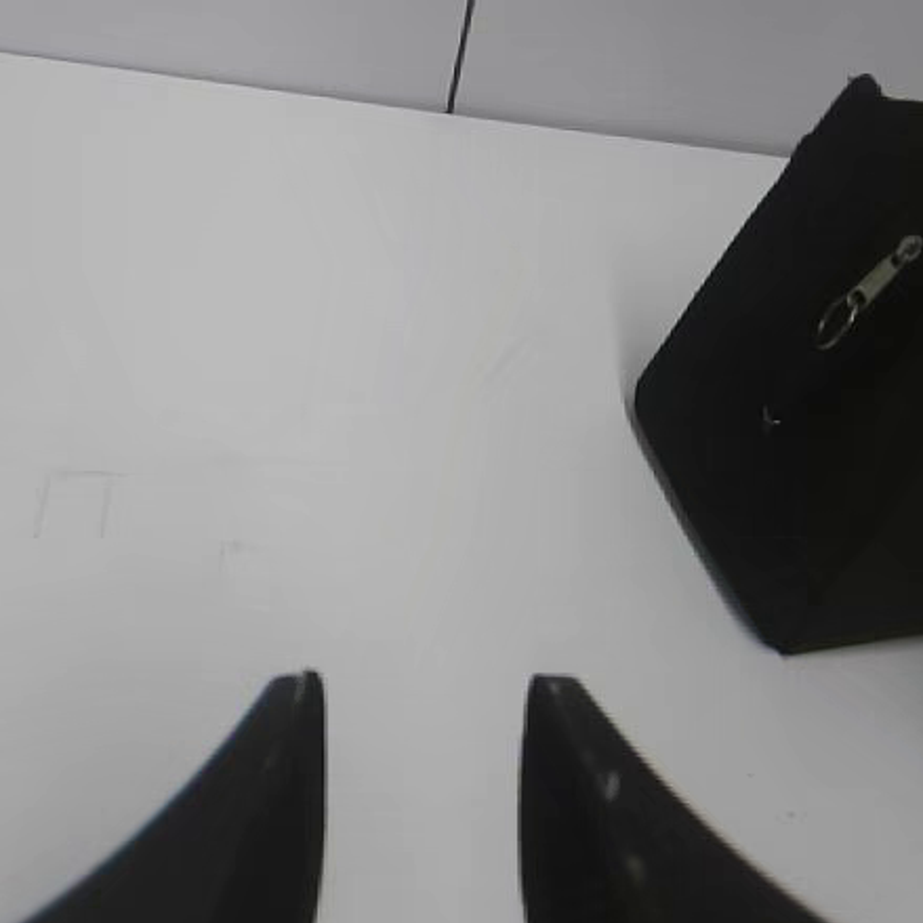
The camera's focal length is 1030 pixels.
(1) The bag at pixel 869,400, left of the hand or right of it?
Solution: right
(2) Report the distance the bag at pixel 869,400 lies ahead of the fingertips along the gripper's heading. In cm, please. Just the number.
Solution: 24.1
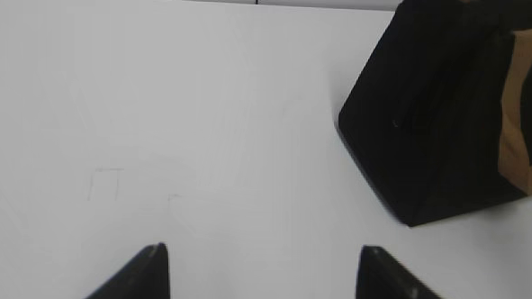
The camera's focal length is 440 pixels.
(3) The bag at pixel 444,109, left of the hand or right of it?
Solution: right
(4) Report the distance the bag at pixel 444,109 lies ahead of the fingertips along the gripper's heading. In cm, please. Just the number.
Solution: 24.0
